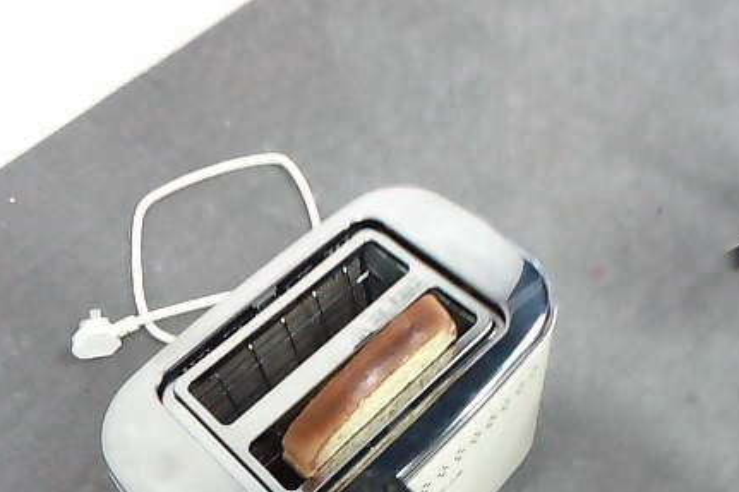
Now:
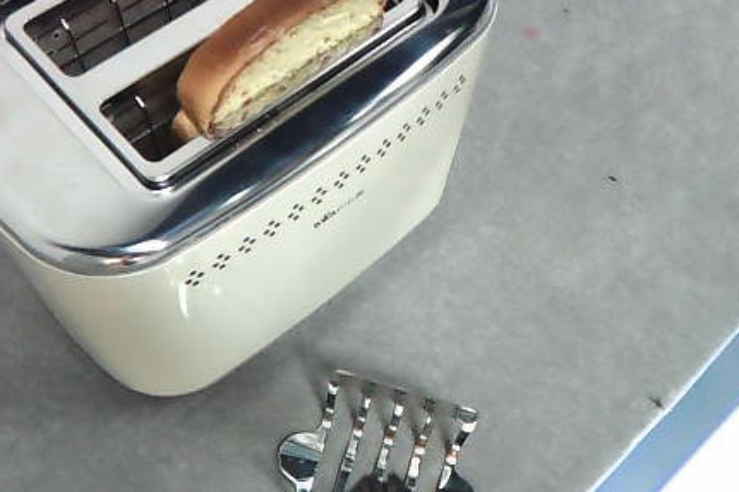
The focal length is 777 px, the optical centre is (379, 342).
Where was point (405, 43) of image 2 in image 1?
[482, 358]
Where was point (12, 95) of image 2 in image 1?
[183, 447]
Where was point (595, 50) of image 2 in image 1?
[658, 282]
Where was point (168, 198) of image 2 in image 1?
out of view
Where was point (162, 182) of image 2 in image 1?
out of view
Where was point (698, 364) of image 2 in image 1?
out of view
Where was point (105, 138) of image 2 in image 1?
[254, 473]
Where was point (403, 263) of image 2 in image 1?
out of view
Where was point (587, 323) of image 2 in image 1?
out of view
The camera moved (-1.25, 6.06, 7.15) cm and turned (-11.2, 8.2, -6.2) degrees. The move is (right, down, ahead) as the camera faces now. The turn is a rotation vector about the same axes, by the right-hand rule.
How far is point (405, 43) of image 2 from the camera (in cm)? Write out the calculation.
Match in image 1: (482, 358)
Lens distortion: small
Without the rotation = (482, 358) rotated by (11.2, -8.2, 6.2) degrees = (377, 210)
Parallax in y = 210 - 43 = 167 px
Pixels from centre = 210 - 342 = -132 px
Depth = (focal length * move down - pixels from centre * move ahead) / parallax = (777 * 6.06 - (-132) * 7.15) / 167 = (4708.62 - (-943.8)) / 167 = 5652.42 / 167 = 33.8 cm
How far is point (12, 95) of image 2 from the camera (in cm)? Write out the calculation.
Match in image 1: (183, 447)
Lens distortion: small
Without the rotation = (183, 447) rotated by (11.2, -8.2, 6.2) degrees = (58, 267)
Parallax in y = 267 - 95 = 172 px
Pixels from centre = 267 - 342 = -75 px
Depth = (focal length * move down - pixels from centre * move ahead) / parallax = (777 * 6.06 - (-75) * 7.15) / 172 = (4708.62 - (-536.25)) / 172 = 5244.87 / 172 = 30.5 cm
